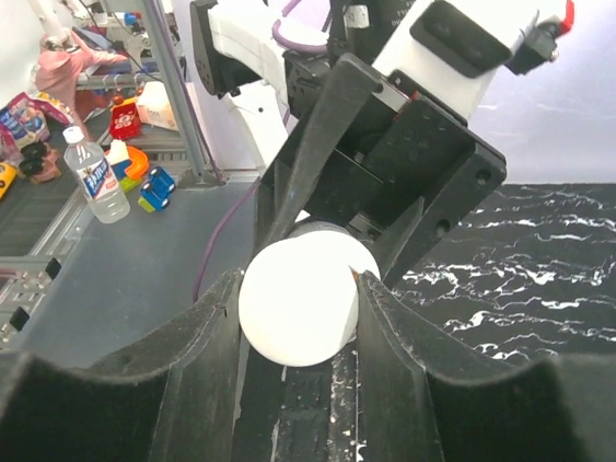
The range from the camera to pixel (x=294, y=234) is two hundred millimetres.
Comparing how far pixel (x=539, y=147) and pixel (x=11, y=101) are from the camera, the farther is pixel (x=11, y=101).
Between pixel (x=100, y=268) and pixel (x=80, y=22), the one that comes first in depth is pixel (x=100, y=268).
The z-distance from the camera to pixel (x=574, y=104) is seven hundred seventy-six millimetres.
From the viewpoint of this photo, pixel (x=254, y=116) is five hundred fifty-eight millimetres away.
distance from pixel (x=80, y=22) to pixel (x=11, y=101) is roughly one thousand six hundred eighty millimetres
